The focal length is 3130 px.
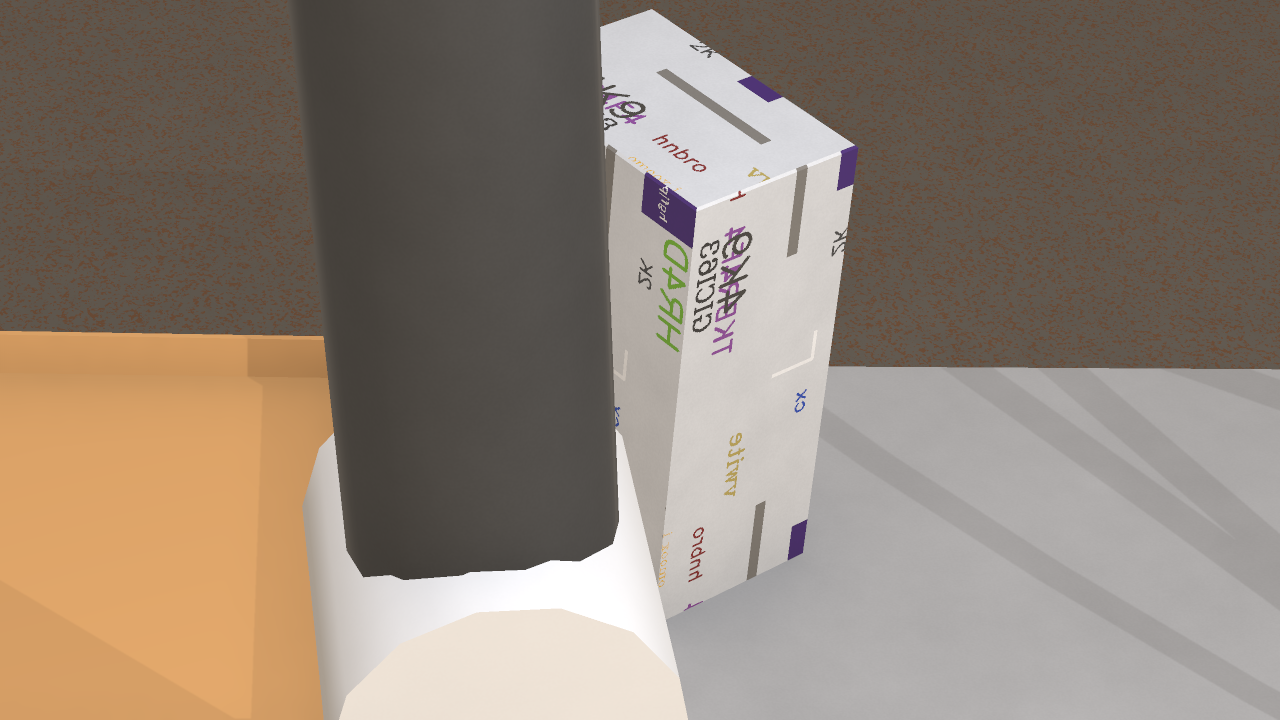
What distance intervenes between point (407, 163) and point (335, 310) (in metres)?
0.057

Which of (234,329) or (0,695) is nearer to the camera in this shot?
(0,695)

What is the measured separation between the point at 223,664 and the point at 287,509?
0.270 ft

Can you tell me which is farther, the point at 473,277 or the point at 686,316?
the point at 686,316

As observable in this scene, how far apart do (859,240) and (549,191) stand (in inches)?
80.97

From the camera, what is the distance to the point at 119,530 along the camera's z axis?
1.061 metres

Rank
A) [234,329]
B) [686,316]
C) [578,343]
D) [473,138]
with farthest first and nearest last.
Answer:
[234,329], [686,316], [578,343], [473,138]

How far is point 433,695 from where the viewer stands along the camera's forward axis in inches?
30.69

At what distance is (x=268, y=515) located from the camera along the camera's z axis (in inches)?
42.26

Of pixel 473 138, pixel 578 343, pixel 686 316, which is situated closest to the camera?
pixel 473 138

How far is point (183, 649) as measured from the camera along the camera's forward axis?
101.5 cm

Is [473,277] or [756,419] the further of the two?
[756,419]

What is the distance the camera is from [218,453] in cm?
109.9

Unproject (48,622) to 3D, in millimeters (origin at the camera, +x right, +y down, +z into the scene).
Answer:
(-193, 86, 1021)

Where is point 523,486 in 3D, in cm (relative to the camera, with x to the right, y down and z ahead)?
(-2.8, 3.1, 76.4)

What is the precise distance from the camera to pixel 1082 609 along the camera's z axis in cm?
107.0

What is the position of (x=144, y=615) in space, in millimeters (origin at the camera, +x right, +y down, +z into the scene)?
(-163, 84, 1027)

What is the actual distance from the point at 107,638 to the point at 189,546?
0.053m

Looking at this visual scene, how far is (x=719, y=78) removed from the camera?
3.318 ft

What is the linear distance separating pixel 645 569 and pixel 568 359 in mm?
87

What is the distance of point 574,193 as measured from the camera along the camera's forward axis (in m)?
0.728

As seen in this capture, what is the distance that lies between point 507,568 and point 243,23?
7.438 ft

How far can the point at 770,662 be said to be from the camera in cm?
103.6
